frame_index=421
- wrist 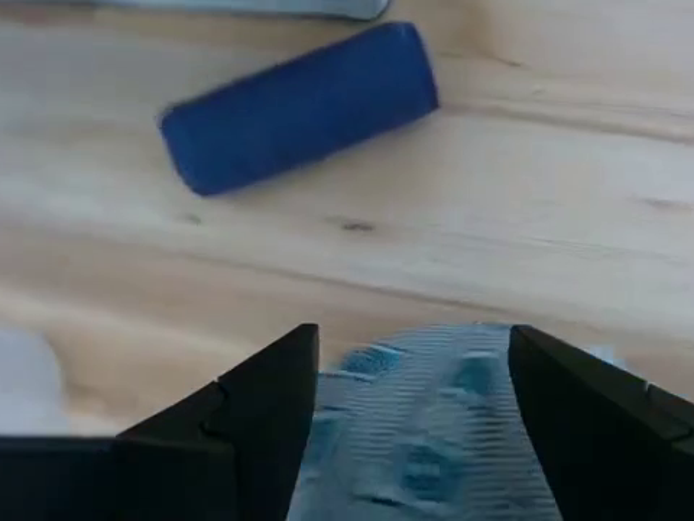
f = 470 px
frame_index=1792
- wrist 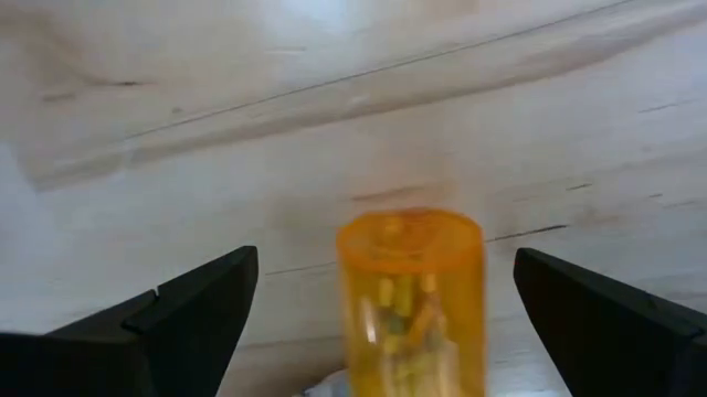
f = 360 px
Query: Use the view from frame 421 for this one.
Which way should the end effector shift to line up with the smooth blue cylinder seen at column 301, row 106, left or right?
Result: Left.
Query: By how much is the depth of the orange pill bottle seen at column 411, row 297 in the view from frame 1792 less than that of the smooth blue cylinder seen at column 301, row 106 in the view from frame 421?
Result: 3 inches.
